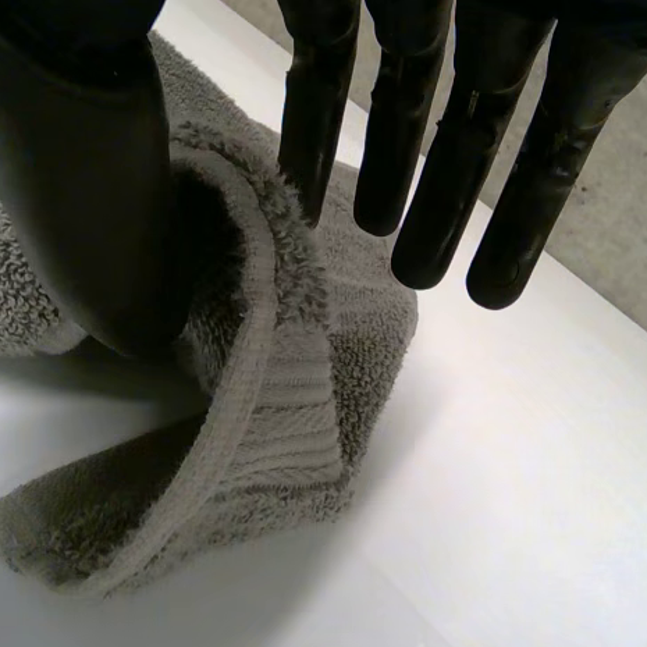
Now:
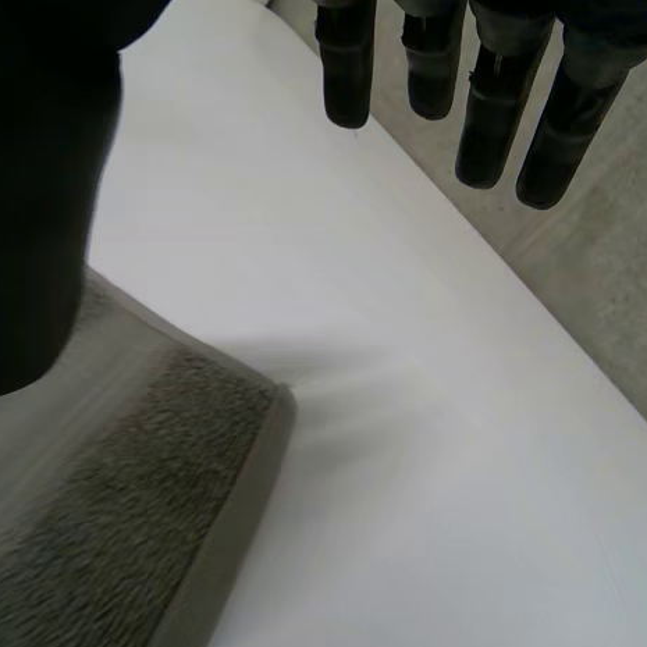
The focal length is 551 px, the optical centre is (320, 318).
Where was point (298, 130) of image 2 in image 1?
[193, 30]
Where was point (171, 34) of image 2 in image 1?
out of view
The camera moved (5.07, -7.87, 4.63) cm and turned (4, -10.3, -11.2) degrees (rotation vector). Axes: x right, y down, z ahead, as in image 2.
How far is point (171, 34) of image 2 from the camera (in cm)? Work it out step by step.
In image 1: out of view, so can't triangulate
Depth ~ 53.6 cm
